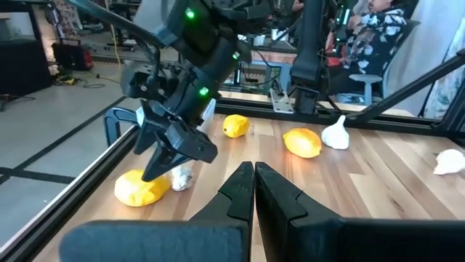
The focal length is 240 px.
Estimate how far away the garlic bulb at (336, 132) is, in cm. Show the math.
Physical size ≈ 5.1 cm
Endpoints: (322, 132), (347, 132)
Size in pixels = 347 - 322 = 25 px
Depth = focal length · physical size / size in pixels = 240 · 5.1 / 25 = 49.0 cm
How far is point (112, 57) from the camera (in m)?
4.401
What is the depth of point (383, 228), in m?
0.035
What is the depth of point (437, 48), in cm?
270.9
